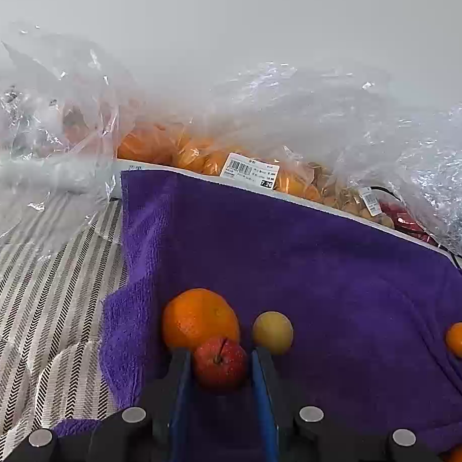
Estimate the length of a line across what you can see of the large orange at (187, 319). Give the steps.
Physical span: about 3.6 cm
Edge pixels: (162, 325), (233, 311)
Apparent span = sqrt((233 - 162)^2 + (325 - 311)^2) = 72 px
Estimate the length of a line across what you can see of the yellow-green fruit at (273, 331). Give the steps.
Physical span: about 2.4 cm
Edge pixels: (255, 320), (292, 343)
Apparent span = sqrt((292 - 255)^2 + (343 - 320)^2) = 44 px
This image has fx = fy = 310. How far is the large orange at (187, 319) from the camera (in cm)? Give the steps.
Depth = focal length * physical span / apparent span = 310 * 3.6 / 72 = 15.5 cm
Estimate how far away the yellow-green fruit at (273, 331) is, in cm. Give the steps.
Depth = focal length * physical span / apparent span = 310 * 2.4 / 44 = 16.9 cm
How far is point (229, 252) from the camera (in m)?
0.223
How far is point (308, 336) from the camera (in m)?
0.191
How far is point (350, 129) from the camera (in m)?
0.346
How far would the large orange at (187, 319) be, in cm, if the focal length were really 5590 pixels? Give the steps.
Depth = focal length * physical span / apparent span = 5590 * 3.6 / 72 = 279.5 cm
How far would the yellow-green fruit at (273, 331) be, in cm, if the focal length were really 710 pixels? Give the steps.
Depth = focal length * physical span / apparent span = 710 * 2.4 / 44 = 38.7 cm
